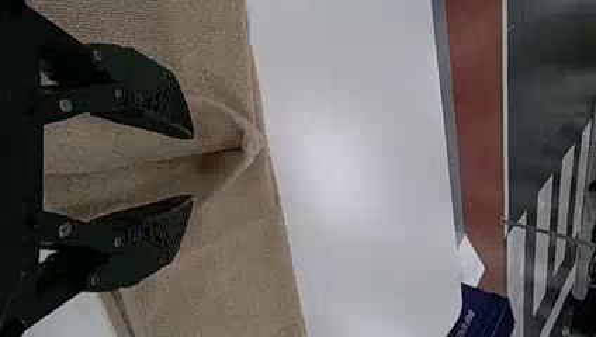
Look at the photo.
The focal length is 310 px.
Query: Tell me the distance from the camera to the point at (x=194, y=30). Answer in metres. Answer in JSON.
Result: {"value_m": 0.230}
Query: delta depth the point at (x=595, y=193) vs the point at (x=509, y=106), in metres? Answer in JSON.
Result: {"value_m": 2.378}
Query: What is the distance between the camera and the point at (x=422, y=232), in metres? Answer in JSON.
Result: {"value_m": 0.521}
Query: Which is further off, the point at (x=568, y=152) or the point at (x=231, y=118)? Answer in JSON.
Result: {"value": "point at (x=568, y=152)"}
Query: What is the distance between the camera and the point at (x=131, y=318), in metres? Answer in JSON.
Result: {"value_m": 0.244}
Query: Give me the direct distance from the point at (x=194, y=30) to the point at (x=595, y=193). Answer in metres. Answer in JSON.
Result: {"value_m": 6.940}
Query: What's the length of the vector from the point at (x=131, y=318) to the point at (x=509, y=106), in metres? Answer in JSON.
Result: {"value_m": 3.167}
